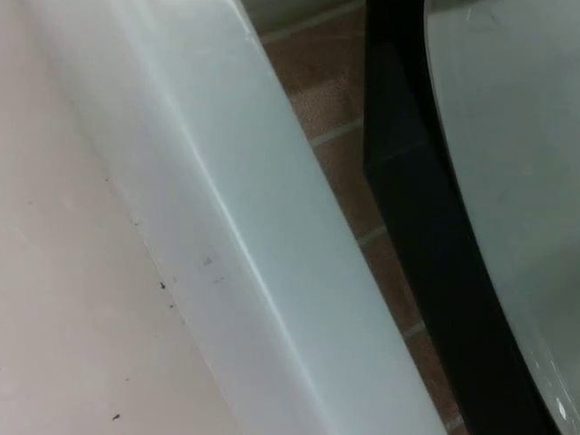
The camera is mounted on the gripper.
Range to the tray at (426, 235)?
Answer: Depth: 11.0in.
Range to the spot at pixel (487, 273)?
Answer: Depth: 11.4in.
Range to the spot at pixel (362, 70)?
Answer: Depth: 11.1in.
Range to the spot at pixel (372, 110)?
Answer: Depth: 10.9in.
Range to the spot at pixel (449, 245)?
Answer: Depth: 11.1in.
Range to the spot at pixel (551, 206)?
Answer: Depth: 11.6in.
